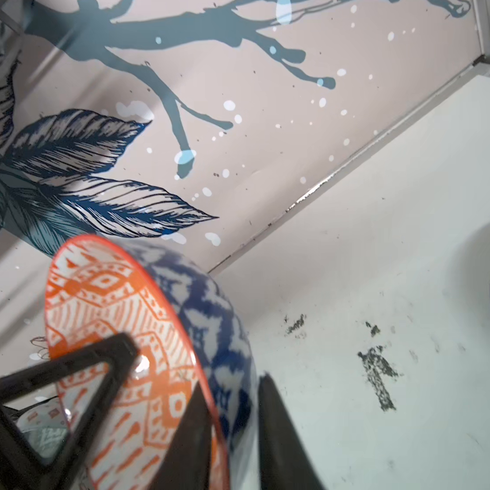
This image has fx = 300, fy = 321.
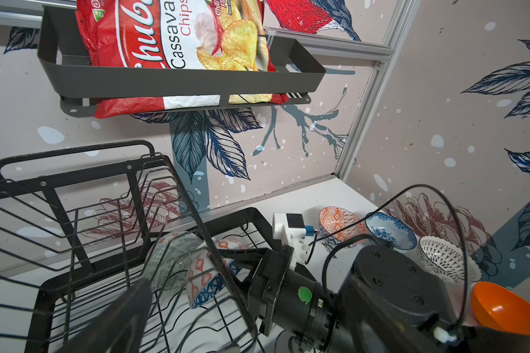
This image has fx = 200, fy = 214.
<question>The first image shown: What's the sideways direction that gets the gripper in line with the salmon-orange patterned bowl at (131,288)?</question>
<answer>left</answer>
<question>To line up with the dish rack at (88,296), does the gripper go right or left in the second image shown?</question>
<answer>left</answer>
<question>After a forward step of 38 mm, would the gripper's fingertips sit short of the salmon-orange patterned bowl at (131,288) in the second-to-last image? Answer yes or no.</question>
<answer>Yes</answer>
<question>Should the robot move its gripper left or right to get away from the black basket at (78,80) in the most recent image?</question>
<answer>right</answer>
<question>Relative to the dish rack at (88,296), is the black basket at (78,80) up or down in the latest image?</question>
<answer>up</answer>
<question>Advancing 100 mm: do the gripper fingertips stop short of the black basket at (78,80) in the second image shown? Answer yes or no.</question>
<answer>Yes</answer>
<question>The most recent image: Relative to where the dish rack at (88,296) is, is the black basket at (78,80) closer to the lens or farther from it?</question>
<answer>closer</answer>
